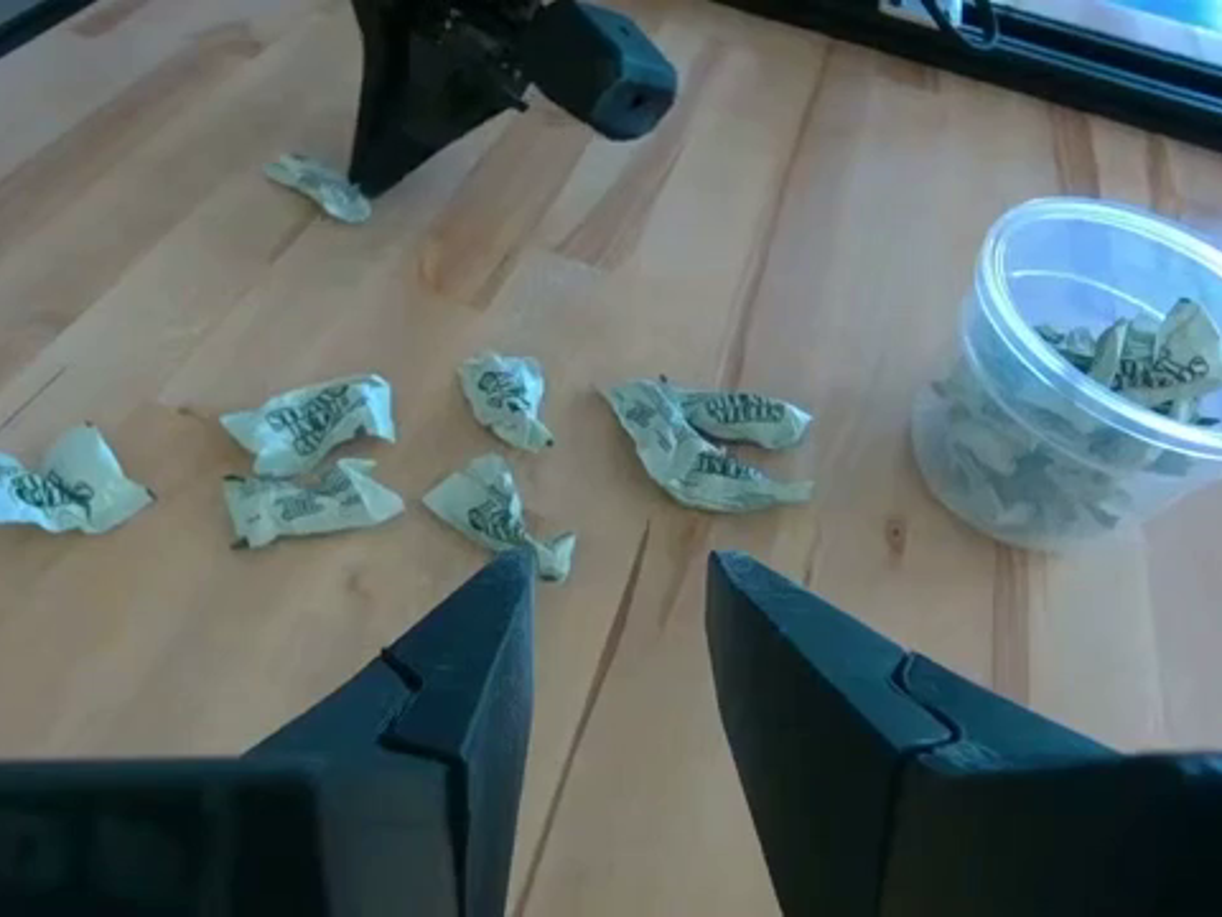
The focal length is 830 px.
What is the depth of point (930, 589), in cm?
27.8
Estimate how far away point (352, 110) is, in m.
0.401
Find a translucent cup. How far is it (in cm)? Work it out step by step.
Location: (1055, 462)
Endpoints: (1068, 543), (1198, 239)
Size in pixels = √((1198 − 1068)² + (543 − 239)²) = 331 px
Physical size ≈ 11.0 cm
Depth = focal length × physical size ÷ size in pixels = 830 × 11.0 ÷ 331 = 27.6 cm
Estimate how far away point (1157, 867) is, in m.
0.038
